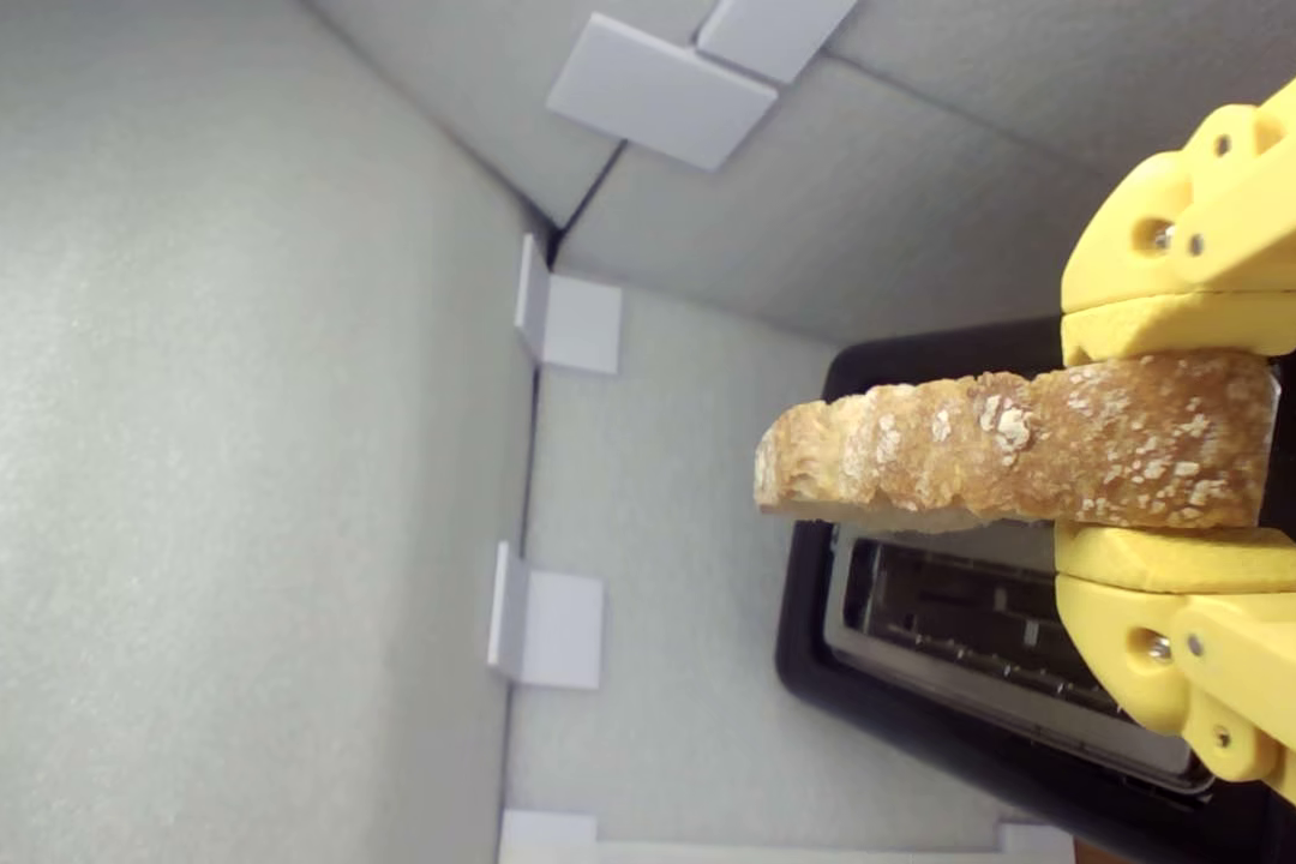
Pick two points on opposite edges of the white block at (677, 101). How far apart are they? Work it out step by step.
True size ≈ 12.1 cm
Opposite edges: (568, 60), (750, 129)
Size in the image = √((750 − 568)² + (129 − 60)²) = 195 px
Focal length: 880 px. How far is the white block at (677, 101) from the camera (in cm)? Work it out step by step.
Distance from the camera = focal length × true size / size in the image = 880 × 12.1 / 195 = 54.6 cm
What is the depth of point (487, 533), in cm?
56.4
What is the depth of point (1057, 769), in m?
0.41
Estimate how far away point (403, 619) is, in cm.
46.1
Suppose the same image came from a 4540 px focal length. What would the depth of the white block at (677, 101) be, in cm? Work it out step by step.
Distance from the camera = focal length × true size / size in the image = 4540 × 12.1 / 195 = 281.7 cm
